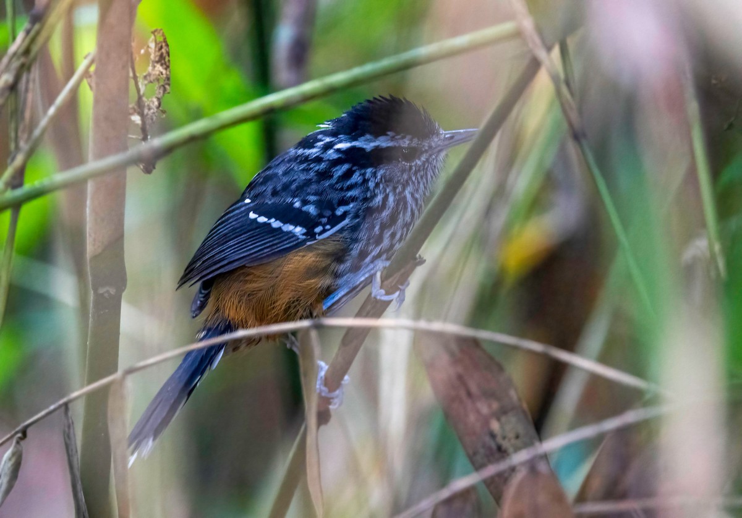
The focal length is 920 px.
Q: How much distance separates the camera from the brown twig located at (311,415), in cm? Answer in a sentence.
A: From where the picture was taken, the brown twig located at (311,415) is about 22.6 cm away.
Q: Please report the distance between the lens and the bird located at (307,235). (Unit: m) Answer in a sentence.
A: In this image, the depth of the bird located at (307,235) is roughly 0.260 m.
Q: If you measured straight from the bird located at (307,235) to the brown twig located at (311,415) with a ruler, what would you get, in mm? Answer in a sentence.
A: The distance separating the bird located at (307,235) and the brown twig located at (311,415) is roughly 56 mm.
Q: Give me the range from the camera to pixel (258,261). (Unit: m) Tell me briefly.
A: Looking through the camera, pixel (258,261) is about 0.267 m away.
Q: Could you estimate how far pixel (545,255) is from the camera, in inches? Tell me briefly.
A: The camera sees pixel (545,255) at a depth of 9.8 in.
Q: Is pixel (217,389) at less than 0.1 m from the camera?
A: Nope.
